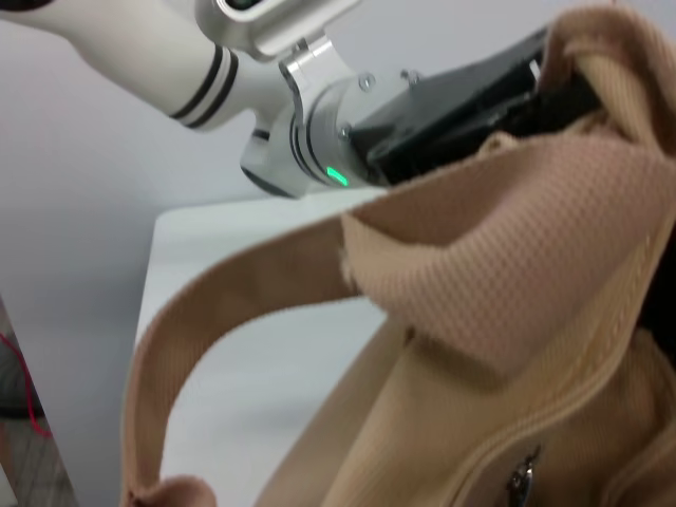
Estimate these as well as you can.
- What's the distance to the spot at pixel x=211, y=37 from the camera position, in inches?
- 10.4 in.
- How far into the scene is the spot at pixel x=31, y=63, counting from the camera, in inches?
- 26.2 in.
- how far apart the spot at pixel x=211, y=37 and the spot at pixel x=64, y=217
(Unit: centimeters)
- 57.4 cm.
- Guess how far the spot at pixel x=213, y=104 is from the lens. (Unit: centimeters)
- 38.2 cm.
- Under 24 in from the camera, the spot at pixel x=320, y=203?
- Nope.
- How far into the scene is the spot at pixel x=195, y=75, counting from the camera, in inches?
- 14.4 in.
